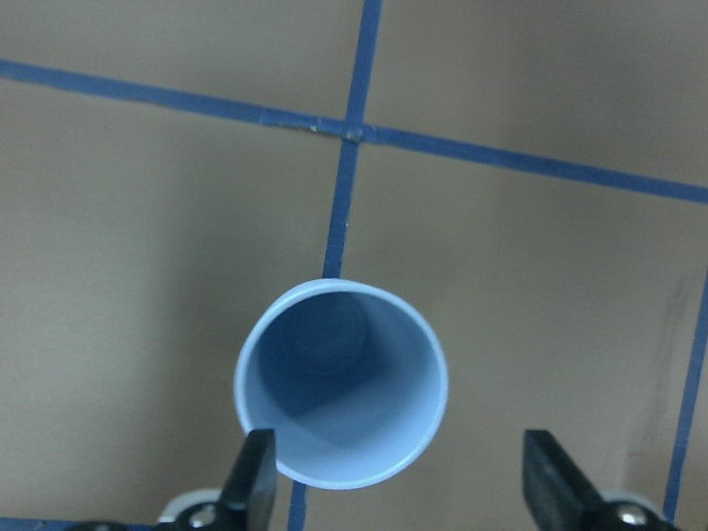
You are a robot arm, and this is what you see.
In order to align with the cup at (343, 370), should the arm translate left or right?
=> left
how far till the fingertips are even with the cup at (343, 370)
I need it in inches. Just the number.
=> 5.3
